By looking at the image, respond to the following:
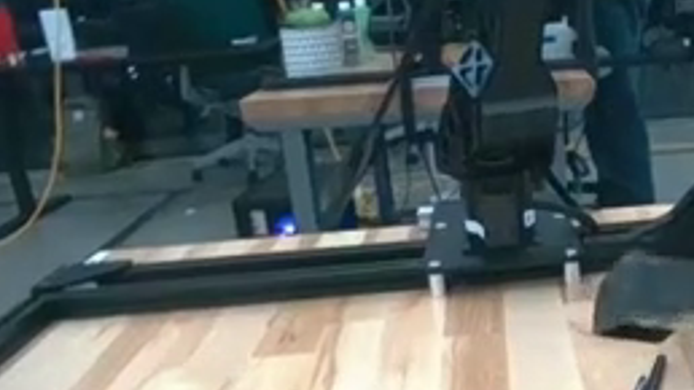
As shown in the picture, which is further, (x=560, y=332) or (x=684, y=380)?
(x=560, y=332)

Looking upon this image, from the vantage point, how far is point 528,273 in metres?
0.689

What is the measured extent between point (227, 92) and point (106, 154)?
3.076 ft

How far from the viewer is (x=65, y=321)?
0.757 metres

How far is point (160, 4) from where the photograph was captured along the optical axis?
398.0 cm

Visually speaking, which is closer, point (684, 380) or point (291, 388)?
point (684, 380)

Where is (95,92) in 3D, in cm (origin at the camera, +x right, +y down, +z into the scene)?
(-109.7, -44.0, 442.6)

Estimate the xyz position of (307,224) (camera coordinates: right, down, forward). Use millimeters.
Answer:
(-83, 75, 2181)

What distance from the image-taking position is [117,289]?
0.777 meters

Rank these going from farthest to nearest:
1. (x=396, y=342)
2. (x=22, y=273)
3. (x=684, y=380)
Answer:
1. (x=22, y=273)
2. (x=396, y=342)
3. (x=684, y=380)

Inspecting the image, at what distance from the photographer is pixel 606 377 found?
504 millimetres

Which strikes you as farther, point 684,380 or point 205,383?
point 205,383

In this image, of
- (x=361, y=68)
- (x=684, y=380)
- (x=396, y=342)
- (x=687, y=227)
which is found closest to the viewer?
(x=684, y=380)

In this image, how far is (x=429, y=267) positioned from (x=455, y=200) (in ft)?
0.436

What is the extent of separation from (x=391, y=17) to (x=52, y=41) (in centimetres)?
237.0

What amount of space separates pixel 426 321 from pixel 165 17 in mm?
3516

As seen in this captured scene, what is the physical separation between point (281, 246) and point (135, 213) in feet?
11.467

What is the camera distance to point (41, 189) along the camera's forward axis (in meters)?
4.647

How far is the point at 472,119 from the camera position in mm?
658

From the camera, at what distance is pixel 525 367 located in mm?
540

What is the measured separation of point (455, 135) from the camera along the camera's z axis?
0.686 m

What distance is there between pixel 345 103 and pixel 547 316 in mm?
1388

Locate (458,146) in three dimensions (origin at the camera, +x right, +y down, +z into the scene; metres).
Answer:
(0.088, -0.037, 0.685)
